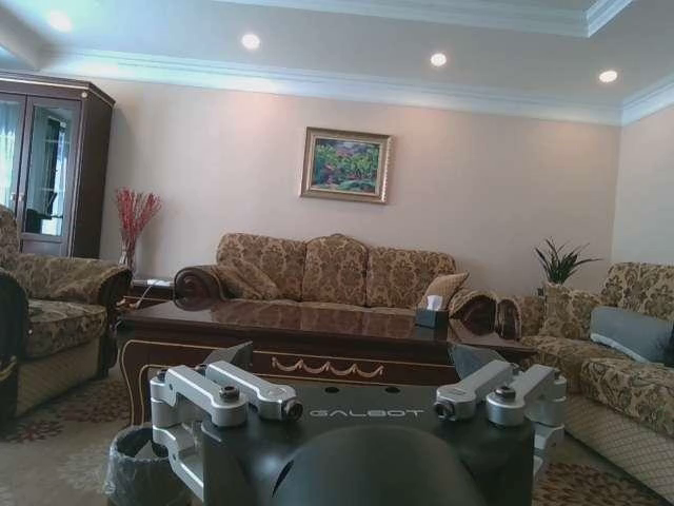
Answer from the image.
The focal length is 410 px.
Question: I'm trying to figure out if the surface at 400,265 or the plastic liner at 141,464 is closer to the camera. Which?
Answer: the plastic liner at 141,464

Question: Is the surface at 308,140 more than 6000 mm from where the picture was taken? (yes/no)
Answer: no

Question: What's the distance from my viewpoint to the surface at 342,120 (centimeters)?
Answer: 378.9 cm

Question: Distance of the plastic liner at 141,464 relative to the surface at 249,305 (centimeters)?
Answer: 130.9 cm

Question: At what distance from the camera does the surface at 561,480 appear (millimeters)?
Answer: 1618 mm

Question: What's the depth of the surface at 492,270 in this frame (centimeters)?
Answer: 379.2 cm

